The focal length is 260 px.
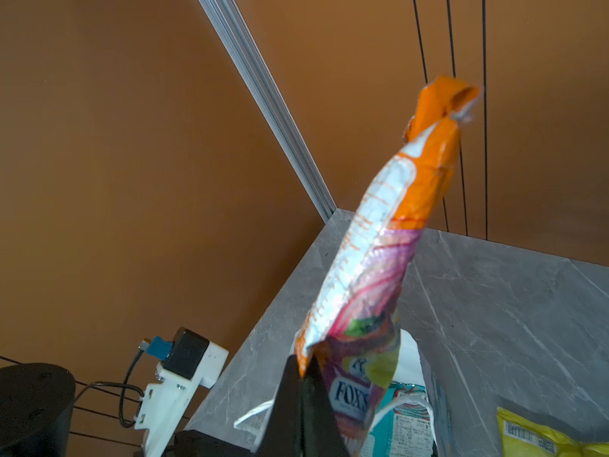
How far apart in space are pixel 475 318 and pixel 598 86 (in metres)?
0.341

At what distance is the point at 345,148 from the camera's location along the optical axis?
58.3 cm

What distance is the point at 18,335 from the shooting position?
15.44 inches

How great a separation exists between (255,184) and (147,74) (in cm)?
28.4

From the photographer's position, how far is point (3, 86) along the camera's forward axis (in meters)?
0.332

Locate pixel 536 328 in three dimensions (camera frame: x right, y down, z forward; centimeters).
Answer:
(36.6, 14.6, 41.0)

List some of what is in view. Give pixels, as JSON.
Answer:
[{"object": "orange snack packet", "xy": [391, 237]}]

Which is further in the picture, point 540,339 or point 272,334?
point 272,334

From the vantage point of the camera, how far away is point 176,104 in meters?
0.476

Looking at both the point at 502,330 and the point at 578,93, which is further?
the point at 502,330

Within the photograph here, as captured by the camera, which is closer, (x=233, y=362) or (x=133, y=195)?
(x=133, y=195)

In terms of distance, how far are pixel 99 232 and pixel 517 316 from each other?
71.7 centimetres

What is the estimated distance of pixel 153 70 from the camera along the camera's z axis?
442mm

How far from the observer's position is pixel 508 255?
0.494 meters

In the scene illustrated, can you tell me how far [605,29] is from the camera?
0.246 m

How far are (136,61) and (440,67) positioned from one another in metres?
0.479

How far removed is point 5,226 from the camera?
0.359m

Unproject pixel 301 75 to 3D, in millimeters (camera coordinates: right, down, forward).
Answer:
(-7, -287, 508)
